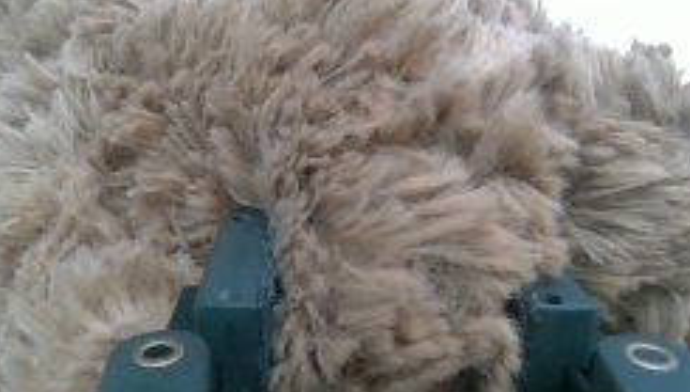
sensor-to-pixel 130,63 distance - 9.4 cm
distance camera to pixel 404,83 - 8.4 cm
pixel 195,60 z-depth - 9.1 cm
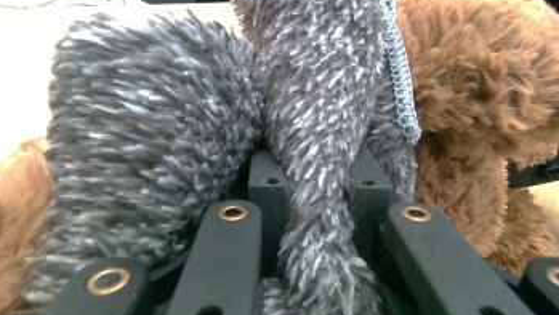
sensor-to-pixel 4,85 distance - 26.9 cm
distance camera to pixel 170,283 - 7.2 cm
pixel 380,103 z-depth - 11.3 cm
